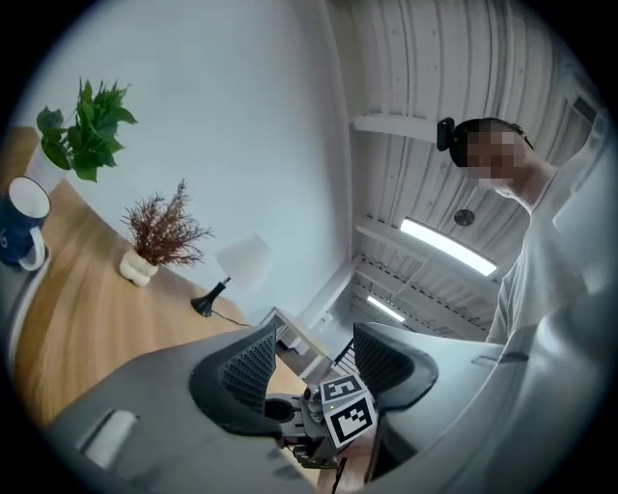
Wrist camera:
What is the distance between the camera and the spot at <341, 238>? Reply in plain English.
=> That's 8.4 ft.
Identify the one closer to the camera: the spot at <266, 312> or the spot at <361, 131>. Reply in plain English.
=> The nearer one is the spot at <361, 131>.
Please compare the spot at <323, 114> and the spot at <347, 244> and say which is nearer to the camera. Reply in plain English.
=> The nearer one is the spot at <323, 114>.
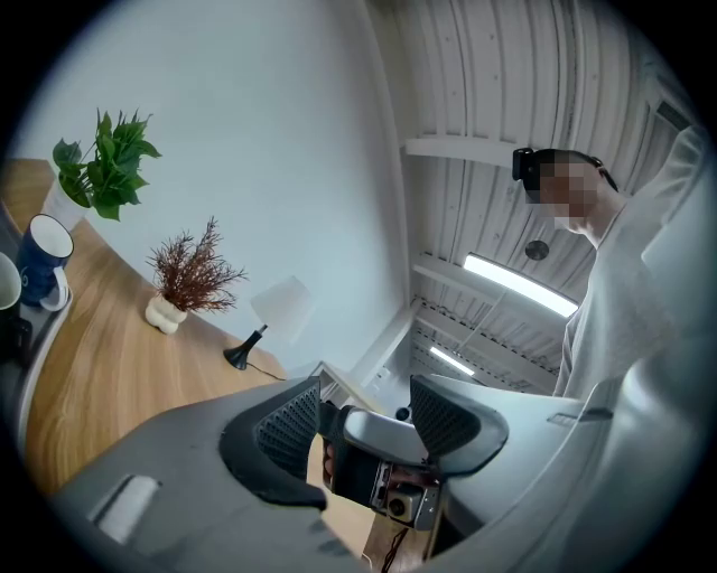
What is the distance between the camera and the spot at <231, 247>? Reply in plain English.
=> That's 2.7 ft.
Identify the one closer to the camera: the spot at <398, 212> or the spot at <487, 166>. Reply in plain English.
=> The nearer one is the spot at <487, 166>.
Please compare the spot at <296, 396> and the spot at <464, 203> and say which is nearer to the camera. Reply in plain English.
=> The nearer one is the spot at <296, 396>.
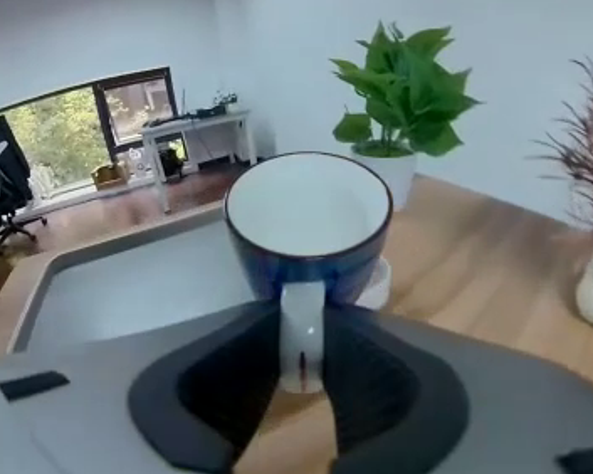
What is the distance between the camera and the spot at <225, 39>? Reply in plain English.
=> That's 6.9 ft.
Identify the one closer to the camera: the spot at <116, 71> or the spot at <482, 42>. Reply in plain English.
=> The nearer one is the spot at <482, 42>.
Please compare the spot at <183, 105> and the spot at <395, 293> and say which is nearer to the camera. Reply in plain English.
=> The nearer one is the spot at <395, 293>.
